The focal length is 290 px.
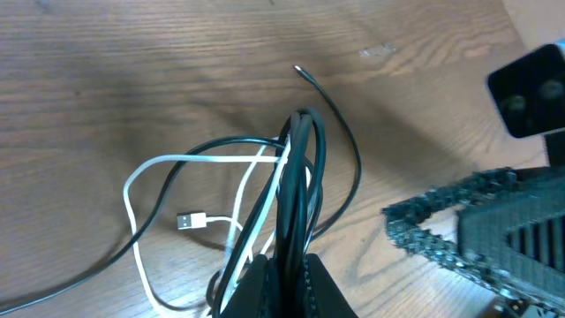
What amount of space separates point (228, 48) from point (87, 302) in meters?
0.290

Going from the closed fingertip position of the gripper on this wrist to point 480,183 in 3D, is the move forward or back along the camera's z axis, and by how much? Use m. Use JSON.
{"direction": "forward", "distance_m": 0.053}

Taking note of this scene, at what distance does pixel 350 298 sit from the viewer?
326mm

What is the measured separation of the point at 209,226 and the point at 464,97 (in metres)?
0.512

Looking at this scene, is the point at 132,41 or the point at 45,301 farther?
the point at 132,41

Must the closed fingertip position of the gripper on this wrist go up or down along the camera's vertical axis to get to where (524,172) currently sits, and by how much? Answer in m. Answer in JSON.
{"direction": "up", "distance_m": 0.028}

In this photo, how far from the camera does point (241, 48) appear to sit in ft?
1.156

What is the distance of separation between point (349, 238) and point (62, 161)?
303mm

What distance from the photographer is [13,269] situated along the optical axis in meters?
0.216

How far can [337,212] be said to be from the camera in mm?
349

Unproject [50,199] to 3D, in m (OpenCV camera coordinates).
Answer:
(-0.195, 0.032, 0.236)

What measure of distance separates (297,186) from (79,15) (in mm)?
321

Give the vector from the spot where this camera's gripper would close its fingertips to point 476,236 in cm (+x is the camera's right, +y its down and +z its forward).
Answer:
(6.4, -0.9, -0.1)

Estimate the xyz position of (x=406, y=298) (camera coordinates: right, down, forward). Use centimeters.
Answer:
(15.2, 17.2, 35.7)

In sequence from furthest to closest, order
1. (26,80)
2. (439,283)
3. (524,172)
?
(439,283) > (26,80) > (524,172)

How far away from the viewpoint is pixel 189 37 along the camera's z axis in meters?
0.326

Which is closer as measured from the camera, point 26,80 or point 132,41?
point 26,80

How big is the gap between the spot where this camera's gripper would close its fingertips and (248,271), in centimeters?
2.4

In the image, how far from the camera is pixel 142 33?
0.305 m

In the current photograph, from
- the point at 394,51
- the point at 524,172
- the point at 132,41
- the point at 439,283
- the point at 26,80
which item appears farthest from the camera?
the point at 394,51

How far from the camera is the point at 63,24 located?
0.274 metres

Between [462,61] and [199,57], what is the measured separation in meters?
0.509

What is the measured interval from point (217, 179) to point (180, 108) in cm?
8.5

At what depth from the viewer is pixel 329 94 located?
0.392 m

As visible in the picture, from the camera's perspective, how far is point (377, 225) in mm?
368

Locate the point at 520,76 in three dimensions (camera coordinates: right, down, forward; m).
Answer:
(0.121, -0.043, 0.146)
